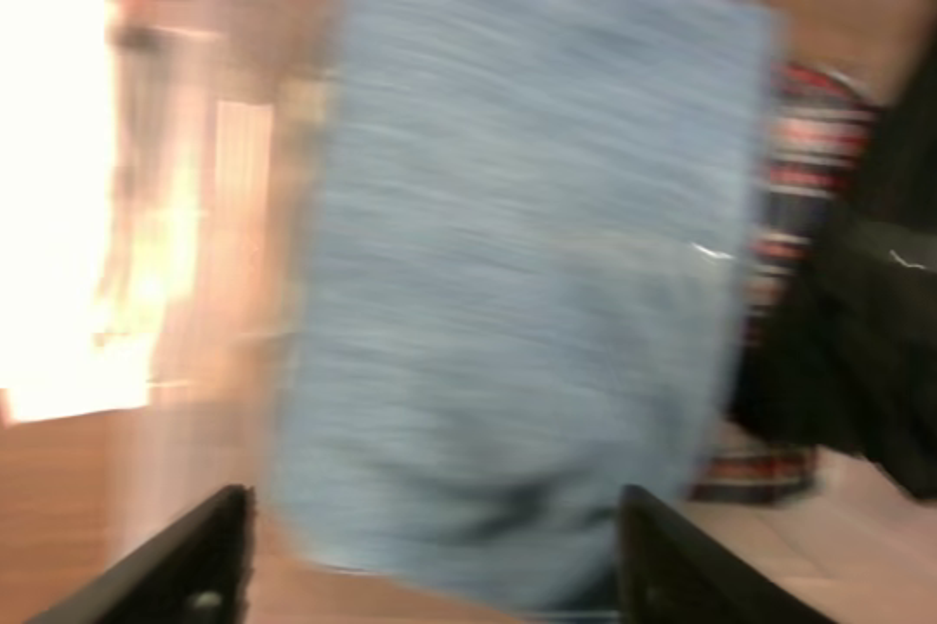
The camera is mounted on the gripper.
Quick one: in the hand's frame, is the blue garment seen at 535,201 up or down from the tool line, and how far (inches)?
up: 0.9 inches
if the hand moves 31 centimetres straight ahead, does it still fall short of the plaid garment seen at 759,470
no
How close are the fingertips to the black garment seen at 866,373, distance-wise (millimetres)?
221 millimetres
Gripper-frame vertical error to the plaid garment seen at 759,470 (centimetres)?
down: 11.8 centimetres
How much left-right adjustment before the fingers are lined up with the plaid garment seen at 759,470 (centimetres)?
right: 15.8 centimetres
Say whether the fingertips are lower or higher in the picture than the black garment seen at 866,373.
lower
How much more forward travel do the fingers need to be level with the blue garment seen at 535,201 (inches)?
4.4 inches
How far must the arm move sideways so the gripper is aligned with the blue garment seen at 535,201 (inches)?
right: 1.3 inches
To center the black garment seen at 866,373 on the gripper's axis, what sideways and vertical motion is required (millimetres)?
right: 176 millimetres, then down: 50 millimetres
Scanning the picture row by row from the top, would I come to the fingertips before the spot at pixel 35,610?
yes
